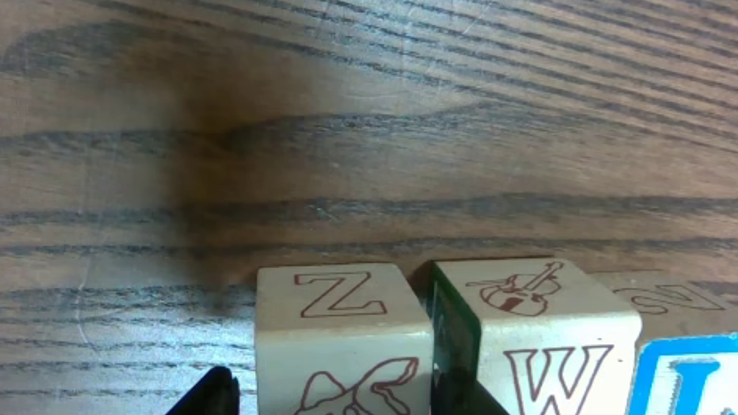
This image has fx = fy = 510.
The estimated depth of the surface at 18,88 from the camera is 9.0cm.
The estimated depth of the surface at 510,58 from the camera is 10.5cm.
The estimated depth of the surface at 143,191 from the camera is 9.9cm.
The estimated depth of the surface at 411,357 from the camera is 8.5cm.
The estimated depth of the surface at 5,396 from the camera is 10.5cm.
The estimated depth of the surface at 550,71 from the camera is 10.7cm.
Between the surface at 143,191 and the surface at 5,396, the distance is 5.7cm.
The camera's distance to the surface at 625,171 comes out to 11.7cm.
